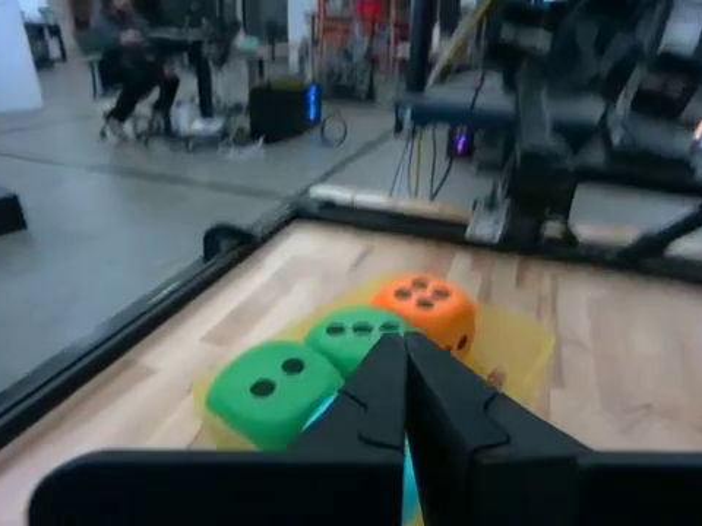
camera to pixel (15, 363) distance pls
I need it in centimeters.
about 183.3 centimeters

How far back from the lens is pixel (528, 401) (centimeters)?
about 41.9 centimeters

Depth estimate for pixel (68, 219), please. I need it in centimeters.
about 306.2 centimeters

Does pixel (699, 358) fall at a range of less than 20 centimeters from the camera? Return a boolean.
false

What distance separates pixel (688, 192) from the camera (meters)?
about 0.863 meters

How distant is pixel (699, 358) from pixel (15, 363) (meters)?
about 2.158 meters

